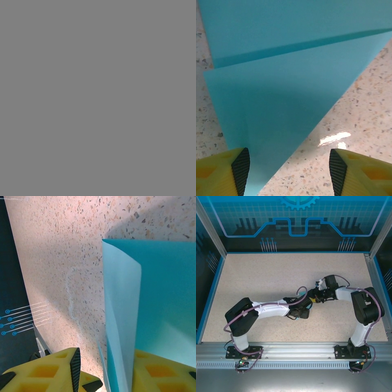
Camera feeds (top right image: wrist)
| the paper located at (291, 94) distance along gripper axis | 3 cm. |
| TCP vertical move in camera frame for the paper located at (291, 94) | Up. |
